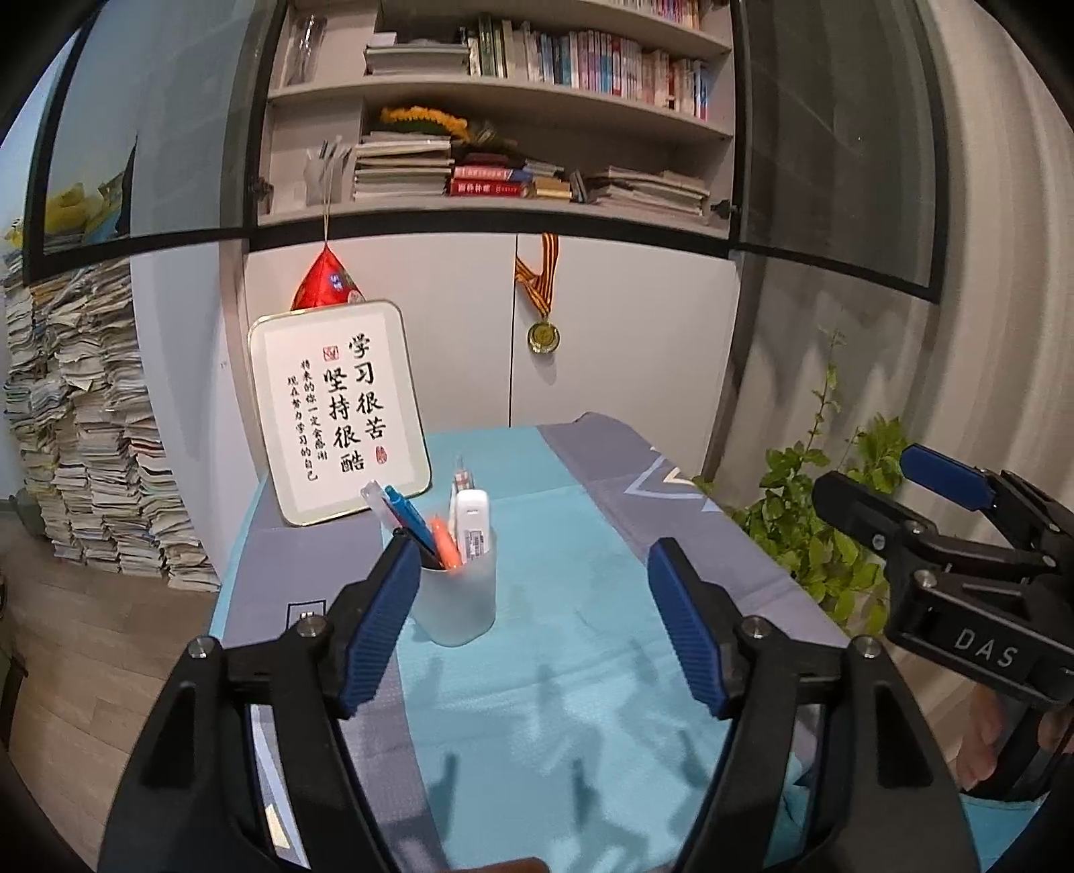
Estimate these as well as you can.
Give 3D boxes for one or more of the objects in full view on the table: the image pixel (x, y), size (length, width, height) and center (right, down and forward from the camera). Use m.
1. white pen holder: [454, 608], [0.066, 0.020, 0.081], [-0.061, 0.132, 0.290] m

